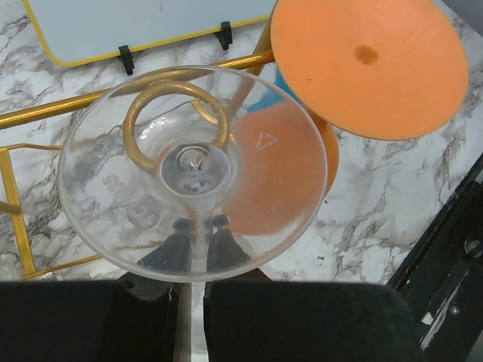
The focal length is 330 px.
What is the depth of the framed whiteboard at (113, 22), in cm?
44.5
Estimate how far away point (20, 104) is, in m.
0.433
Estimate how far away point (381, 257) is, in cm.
45.8
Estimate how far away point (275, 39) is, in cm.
11.6
